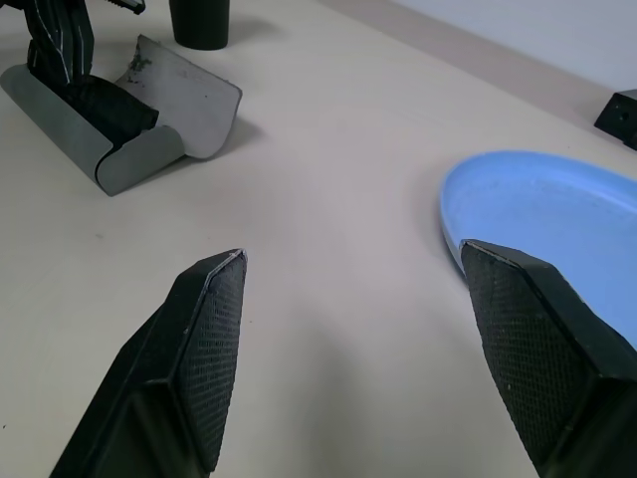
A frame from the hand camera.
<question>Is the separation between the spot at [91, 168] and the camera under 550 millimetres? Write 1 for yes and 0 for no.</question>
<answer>1</answer>
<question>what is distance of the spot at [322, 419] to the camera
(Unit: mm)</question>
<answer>153 millimetres.</answer>
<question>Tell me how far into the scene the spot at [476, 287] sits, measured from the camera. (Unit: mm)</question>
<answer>96 millimetres.</answer>
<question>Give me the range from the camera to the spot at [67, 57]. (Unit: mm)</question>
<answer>264 millimetres.</answer>
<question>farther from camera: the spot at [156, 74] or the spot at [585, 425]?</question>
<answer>The spot at [156, 74].</answer>
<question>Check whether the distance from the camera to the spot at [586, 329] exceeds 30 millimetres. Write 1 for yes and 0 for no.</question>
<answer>1</answer>
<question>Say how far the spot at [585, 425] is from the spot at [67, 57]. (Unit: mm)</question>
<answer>329 millimetres.</answer>
